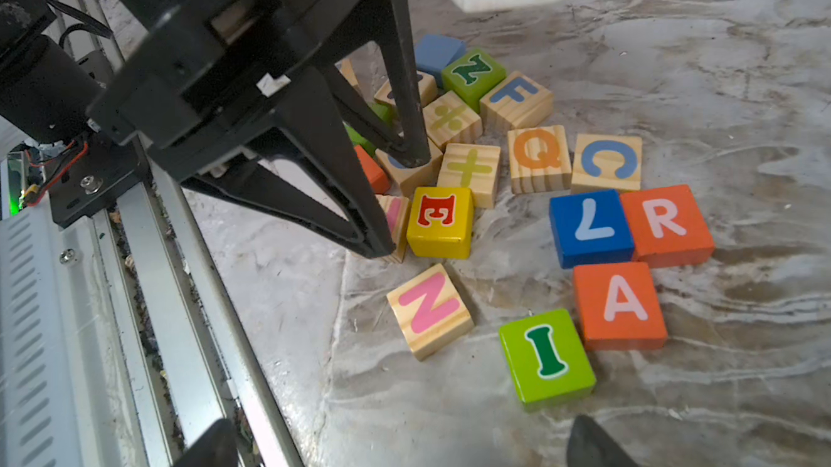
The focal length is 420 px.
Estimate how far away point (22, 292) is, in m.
0.28
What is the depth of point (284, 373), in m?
0.20
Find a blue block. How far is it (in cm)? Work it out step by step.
Pixel: (594, 239)
Edge pixels: (553, 234), (628, 224)
Span in the image = √((628 - 553)² + (234 - 224)²) = 76 px
Real span ≈ 3.2 cm
Depth = focal length × real span / span in the image = 420 × 3.2 / 76 = 17.7 cm
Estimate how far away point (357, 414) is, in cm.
18.7
